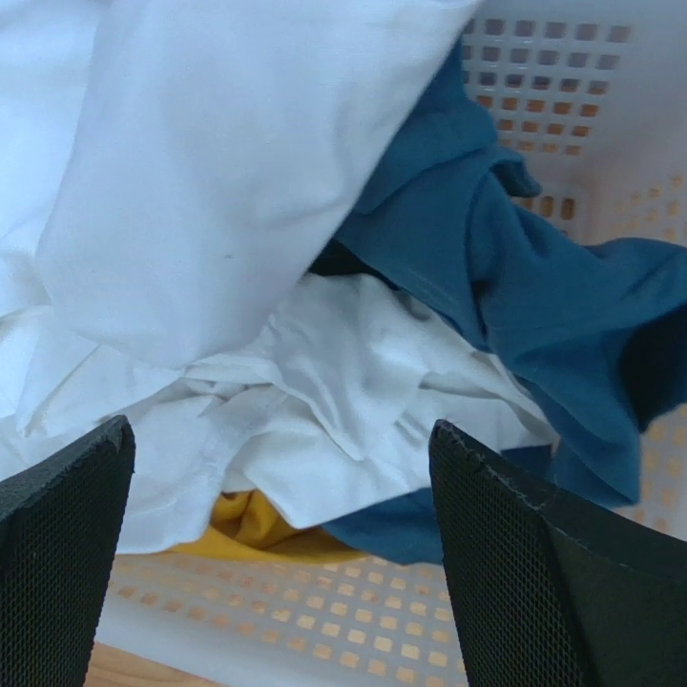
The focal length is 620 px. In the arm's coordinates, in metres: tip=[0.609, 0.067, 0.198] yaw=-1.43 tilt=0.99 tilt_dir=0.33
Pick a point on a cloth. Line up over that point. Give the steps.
Cloth: at (250, 535)
Going straight down, the gripper lands at: (342, 420)
Gap right in the image ≈ -0.045 m
Gap up in the image ≈ -0.051 m
Image right, in the arm's axes = (cos(yaw), sin(yaw)) = (cos(-1.43), sin(-1.43)) = (0.140, -0.990)
Image up, in the arm's axes = (-sin(yaw), cos(yaw)) = (0.990, 0.140)
Move = gap right * image right + gap up * image up = -0.045 * (0.140, -0.990) + (-0.051) * (0.990, 0.140) = (-0.057, 0.037) m
New position = tip + move = (0.609, 0.067) + (-0.057, 0.037) = (0.552, 0.104) m
Distance to move = sqrt((-0.057)^2 + 0.037^2) = 0.068 m
Lined up already (within 0.02 m)? 0.068 >= 0.02, so no
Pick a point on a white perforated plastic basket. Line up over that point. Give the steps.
White perforated plastic basket: at (644, 93)
Going straight down, the gripper lands at: (342, 420)
Gap right in the image ≈ 0.107 m
Gap up in the image ≈ 0.117 m
Image right, in the arm's axes = (cos(yaw), sin(yaw)) = (cos(-1.43), sin(-1.43)) = (0.140, -0.990)
Image up, in the arm's axes = (-sin(yaw), cos(yaw)) = (0.990, 0.140)
Move = gap right * image right + gap up * image up = 0.107 * (0.140, -0.990) + 0.117 * (0.990, 0.140) = (0.131, -0.090) m
New position = tip + move = (0.609, 0.067) + (0.131, -0.090) = (0.740, -0.023) m
Distance to move = sqrt(0.131^2 + (-0.090)^2) = 0.159 m
Lined up already (within 0.02 m)? 0.159 >= 0.02, so no
